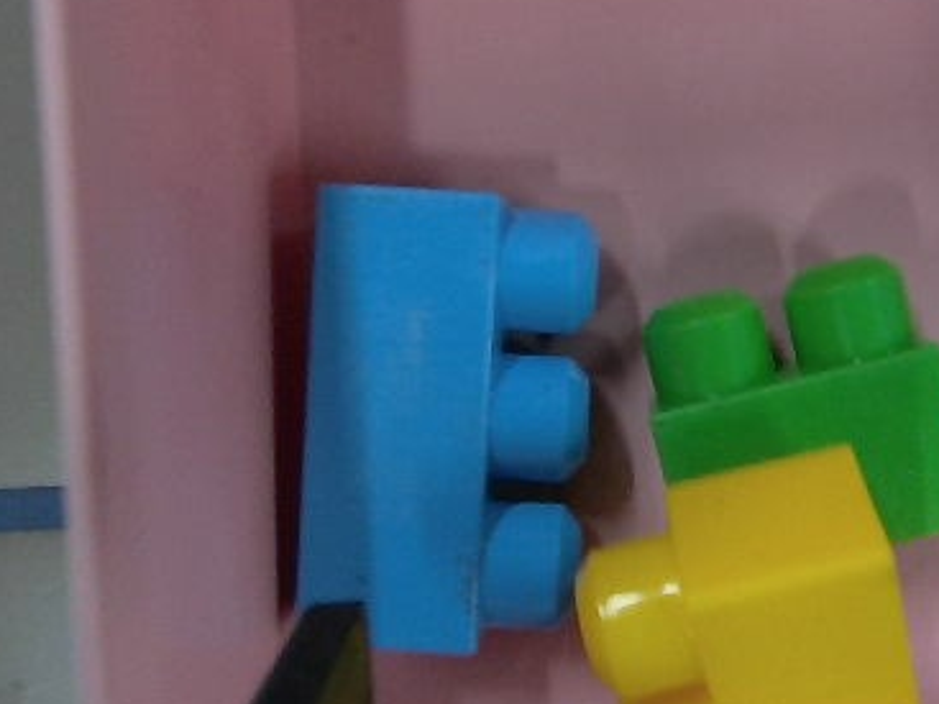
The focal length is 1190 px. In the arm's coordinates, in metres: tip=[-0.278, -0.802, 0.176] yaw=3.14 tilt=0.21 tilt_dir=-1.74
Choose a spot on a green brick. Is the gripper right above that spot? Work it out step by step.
Green brick: at (873, 390)
Where the gripper would land: (704, 520)
Error right in the image ≈ 0.039 m
Error up in the image ≈ 0.022 m
Image right, in the arm's axes = (cos(yaw), sin(yaw)) = (cos(3.14), sin(3.14)) = (-1.000, 0.002)
Image up, in the arm's axes = (-sin(yaw), cos(yaw)) = (-0.002, -1.000)
Move = error right * image right + error up * image up = 0.039 * (-1.000, 0.002) + 0.022 * (-0.002, -1.000) = (-0.039, -0.022) m
New position = tip + move = (-0.278, -0.802) + (-0.039, -0.022) = (-0.317, -0.824) m
Length of the move = sqrt((-0.039)^2 + (-0.022)^2) = 0.045 m
Lined up (within 0.02 m)? 0.045 >= 0.02, so no
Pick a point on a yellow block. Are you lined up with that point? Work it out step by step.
Yellow block: at (748, 641)
Where the gripper would land: (704, 520)
Error right in the image ≈ 0.007 m
Error up in the image ≈ -0.021 m
Image right, in the arm's axes = (cos(yaw), sin(yaw)) = (cos(3.14), sin(3.14)) = (-1.000, 0.002)
Image up, in the arm's axes = (-sin(yaw), cos(yaw)) = (-0.002, -1.000)
Move = error right * image right + error up * image up = 0.007 * (-1.000, 0.002) + (-0.021) * (-0.002, -1.000) = (-0.007, 0.021) m
New position = tip + move = (-0.278, -0.802) + (-0.007, 0.021) = (-0.285, -0.781) m
Length of the move = sqrt((-0.007)^2 + 0.021^2) = 0.022 m
Lined up (within 0.02 m)? 0.022 >= 0.02, so no
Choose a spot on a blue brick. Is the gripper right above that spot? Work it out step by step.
Blue brick: at (423, 410)
Where the gripper would land: (704, 520)
Error right in the image ≈ -0.059 m
Error up in the image ≈ 0.020 m
Image right, in the arm's axes = (cos(yaw), sin(yaw)) = (cos(3.14), sin(3.14)) = (-1.000, 0.002)
Image up, in the arm's axes = (-sin(yaw), cos(yaw)) = (-0.002, -1.000)
Move = error right * image right + error up * image up = -0.059 * (-1.000, 0.002) + 0.020 * (-0.002, -1.000) = (0.059, -0.020) m
New position = tip + move = (-0.278, -0.802) + (0.059, -0.020) = (-0.219, -0.822) m
Length of the move = sqrt(0.059^2 + (-0.020)^2) = 0.062 m
Lined up (within 0.02 m)? 0.062 >= 0.02, so no
